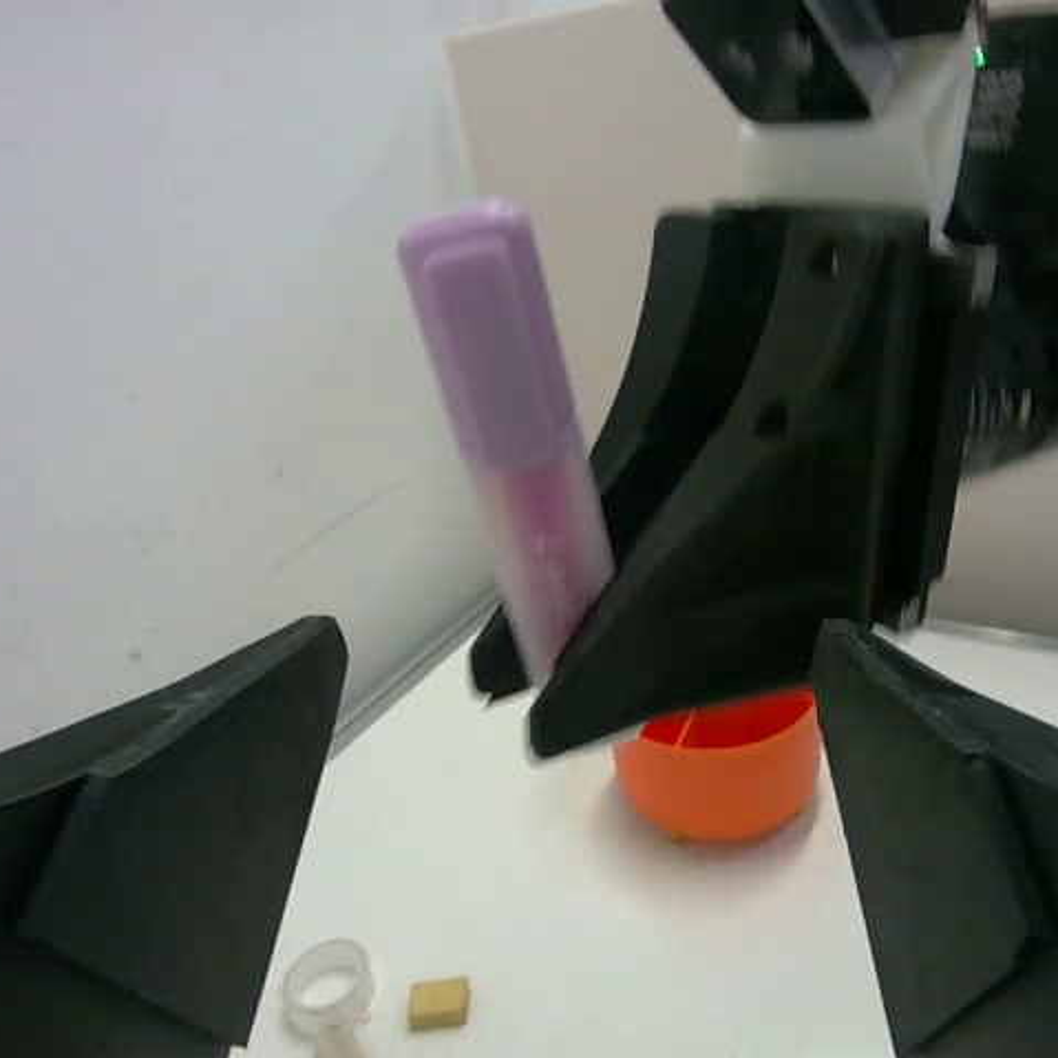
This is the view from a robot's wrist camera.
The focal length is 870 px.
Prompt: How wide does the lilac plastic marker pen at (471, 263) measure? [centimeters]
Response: 2.1 centimeters

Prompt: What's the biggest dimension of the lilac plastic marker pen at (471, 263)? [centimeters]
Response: 8.1 centimeters

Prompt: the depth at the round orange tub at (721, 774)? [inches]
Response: 20.8 inches

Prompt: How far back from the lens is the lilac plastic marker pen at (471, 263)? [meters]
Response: 0.136 meters

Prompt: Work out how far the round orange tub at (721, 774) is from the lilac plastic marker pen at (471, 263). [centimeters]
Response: 44.4 centimeters

